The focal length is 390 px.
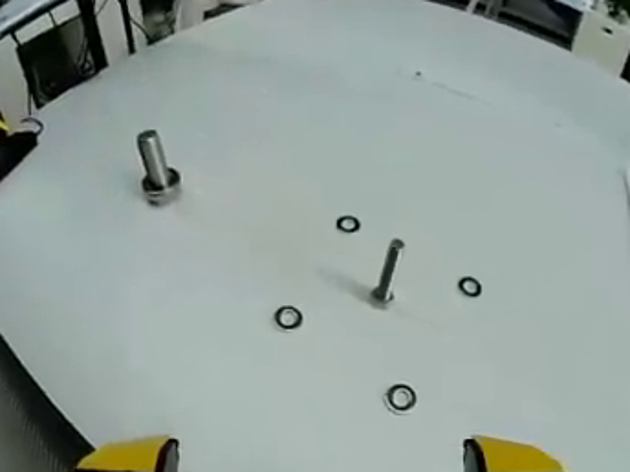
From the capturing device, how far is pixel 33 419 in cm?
22.2

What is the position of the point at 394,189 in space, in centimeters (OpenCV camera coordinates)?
(7.3, -4.4, 35.1)

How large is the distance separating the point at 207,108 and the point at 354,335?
340 millimetres

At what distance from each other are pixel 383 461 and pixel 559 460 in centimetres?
12.4

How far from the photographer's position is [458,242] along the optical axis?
30.9 centimetres

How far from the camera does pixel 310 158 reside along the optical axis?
1.243 ft

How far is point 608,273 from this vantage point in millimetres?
292

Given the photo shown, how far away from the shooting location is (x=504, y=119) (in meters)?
0.463

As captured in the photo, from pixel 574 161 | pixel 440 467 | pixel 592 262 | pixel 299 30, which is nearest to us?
pixel 440 467

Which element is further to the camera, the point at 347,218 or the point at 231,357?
the point at 347,218

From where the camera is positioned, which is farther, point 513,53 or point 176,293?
point 513,53

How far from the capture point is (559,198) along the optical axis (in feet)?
1.179

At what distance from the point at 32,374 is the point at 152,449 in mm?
213

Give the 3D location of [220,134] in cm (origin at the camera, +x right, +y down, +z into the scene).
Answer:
(-10.3, -11.4, 40.9)

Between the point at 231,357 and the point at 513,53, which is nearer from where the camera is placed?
the point at 231,357

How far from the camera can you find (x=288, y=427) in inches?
8.13

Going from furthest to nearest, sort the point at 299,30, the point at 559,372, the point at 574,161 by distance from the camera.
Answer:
the point at 299,30 > the point at 574,161 > the point at 559,372

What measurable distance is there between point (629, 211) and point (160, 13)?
346.9cm

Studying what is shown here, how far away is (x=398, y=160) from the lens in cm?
38.1

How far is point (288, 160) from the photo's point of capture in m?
0.376

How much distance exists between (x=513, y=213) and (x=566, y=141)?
8.76 inches

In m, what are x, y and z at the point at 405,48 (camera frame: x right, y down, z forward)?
(0.160, -0.336, 0.618)

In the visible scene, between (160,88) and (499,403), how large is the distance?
55.0 cm
